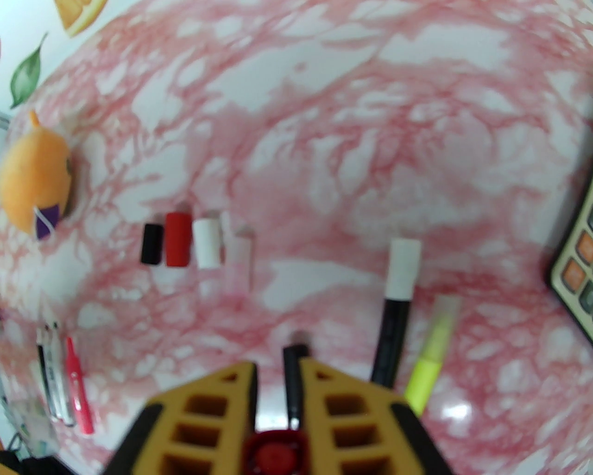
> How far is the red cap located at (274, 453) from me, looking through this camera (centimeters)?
5.7 centimeters
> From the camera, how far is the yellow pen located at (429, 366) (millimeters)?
132 millimeters
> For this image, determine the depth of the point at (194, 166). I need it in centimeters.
22.2 centimeters
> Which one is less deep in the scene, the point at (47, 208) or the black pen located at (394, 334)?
the black pen located at (394, 334)
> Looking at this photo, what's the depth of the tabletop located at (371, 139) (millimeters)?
177 millimeters
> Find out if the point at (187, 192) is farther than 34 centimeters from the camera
no
